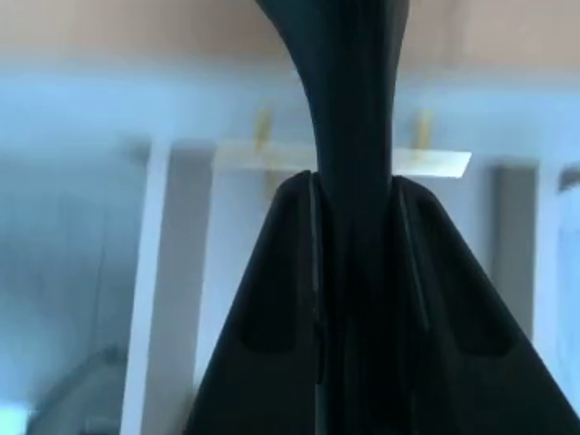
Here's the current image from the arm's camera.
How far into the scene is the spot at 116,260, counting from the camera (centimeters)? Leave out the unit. 103.4
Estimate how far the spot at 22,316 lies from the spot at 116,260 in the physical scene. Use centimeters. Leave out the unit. 21.9
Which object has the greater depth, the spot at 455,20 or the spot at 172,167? spot at 172,167
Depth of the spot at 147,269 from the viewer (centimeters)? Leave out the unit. 48.4
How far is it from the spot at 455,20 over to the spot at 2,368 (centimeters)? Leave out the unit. 112.0
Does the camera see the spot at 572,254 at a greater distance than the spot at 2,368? no
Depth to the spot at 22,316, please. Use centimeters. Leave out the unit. 105.9
